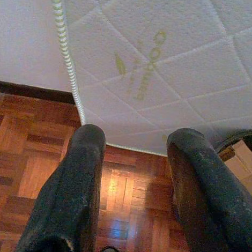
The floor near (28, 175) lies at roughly 0.668 m from the camera.
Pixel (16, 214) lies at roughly 0.625 m from the camera.
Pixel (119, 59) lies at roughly 0.295 m from the camera.
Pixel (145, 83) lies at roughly 0.343 m from the camera.
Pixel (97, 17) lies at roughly 0.235 m from the camera.
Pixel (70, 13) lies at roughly 0.234 m from the camera.
